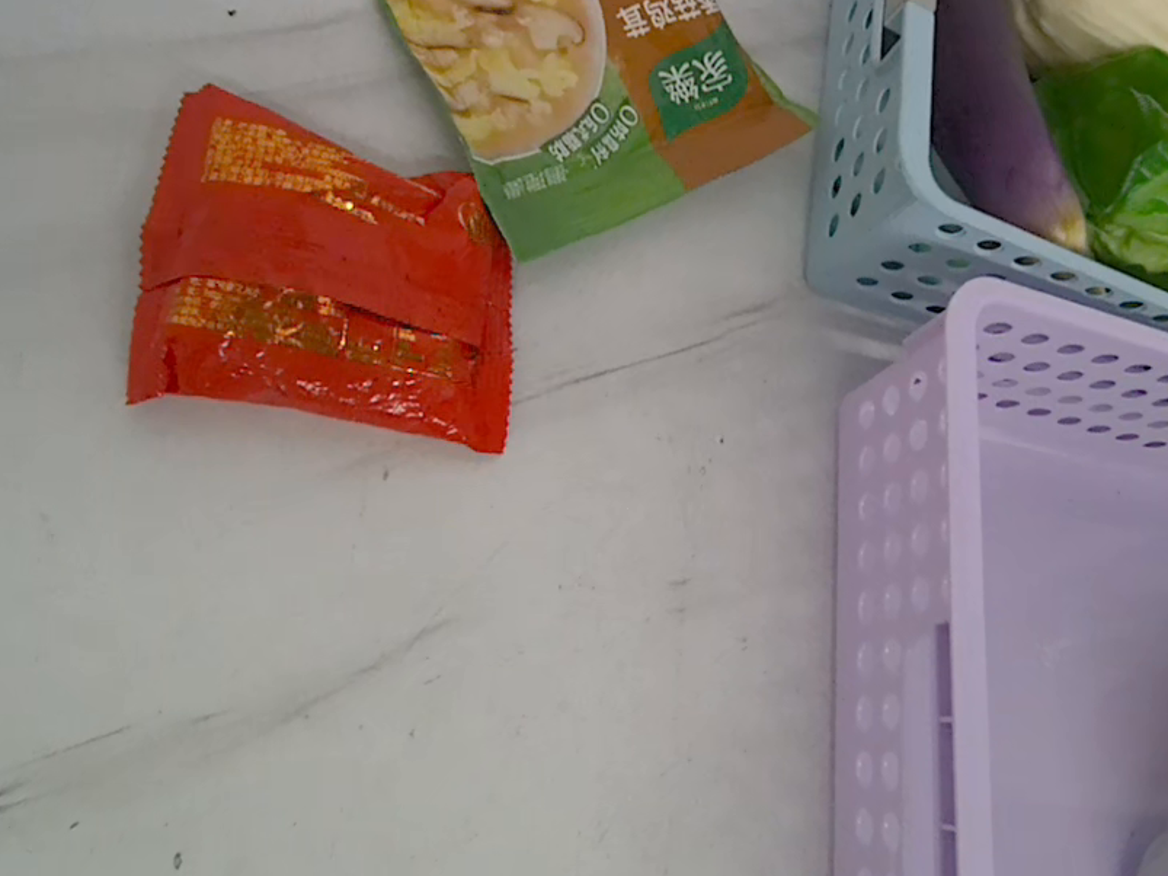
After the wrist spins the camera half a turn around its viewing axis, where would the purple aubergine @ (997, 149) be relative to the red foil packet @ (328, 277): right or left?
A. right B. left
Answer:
B.
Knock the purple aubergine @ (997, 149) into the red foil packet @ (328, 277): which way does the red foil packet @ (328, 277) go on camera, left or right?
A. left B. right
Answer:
A.
